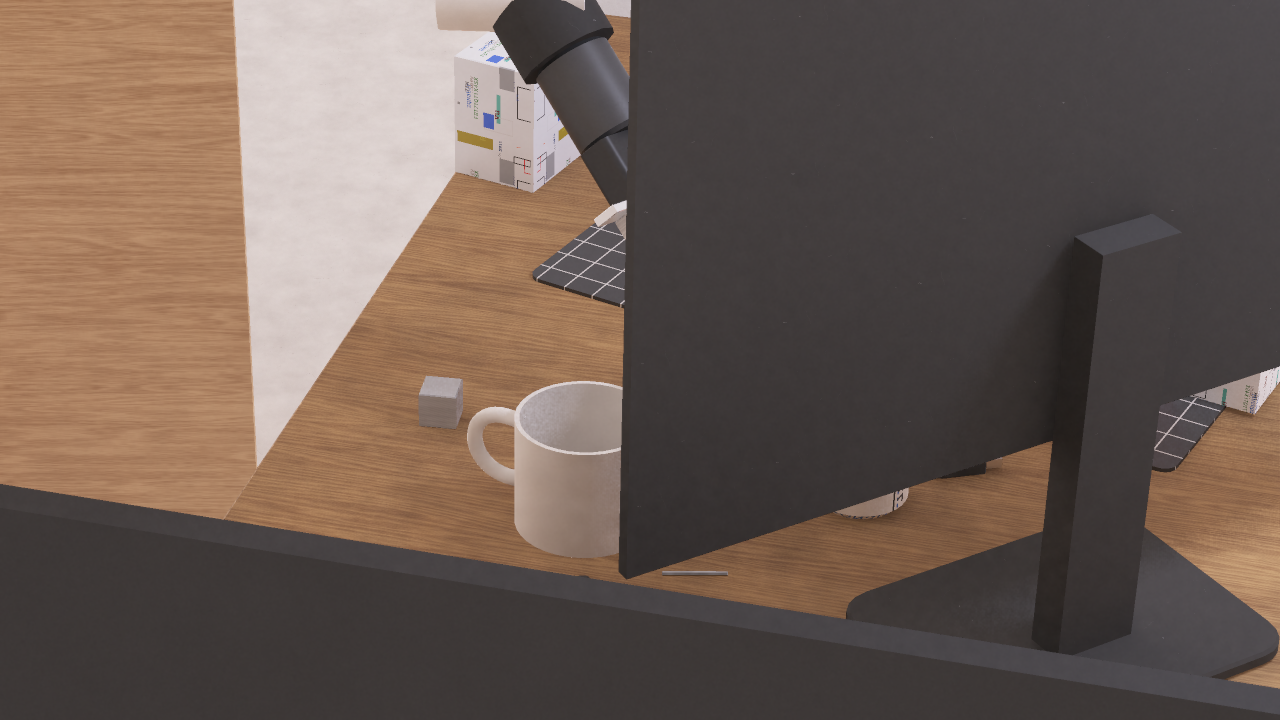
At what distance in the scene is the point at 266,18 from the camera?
14.895 feet

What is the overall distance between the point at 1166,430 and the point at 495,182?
57.5cm

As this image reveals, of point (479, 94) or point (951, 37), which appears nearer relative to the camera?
point (951, 37)

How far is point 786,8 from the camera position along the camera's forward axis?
1.480 meters

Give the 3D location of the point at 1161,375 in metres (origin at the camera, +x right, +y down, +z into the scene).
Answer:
(0.294, 0.009, 1.710)

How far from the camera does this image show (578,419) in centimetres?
192.4

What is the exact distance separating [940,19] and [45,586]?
1.744 ft

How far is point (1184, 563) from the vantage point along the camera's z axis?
186.7cm

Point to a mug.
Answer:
(555, 479)

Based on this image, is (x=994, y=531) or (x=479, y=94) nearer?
(x=994, y=531)

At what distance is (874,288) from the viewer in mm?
1598

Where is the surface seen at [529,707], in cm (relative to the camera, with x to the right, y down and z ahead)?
(-5.4, 16.9, 147.4)

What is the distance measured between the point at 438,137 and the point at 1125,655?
2536 millimetres

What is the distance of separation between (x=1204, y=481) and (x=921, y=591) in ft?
0.800

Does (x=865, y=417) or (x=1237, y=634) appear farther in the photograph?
(x=1237, y=634)

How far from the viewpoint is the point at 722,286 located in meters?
1.541

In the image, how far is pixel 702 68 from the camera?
1.469 m

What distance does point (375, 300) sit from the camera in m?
2.149
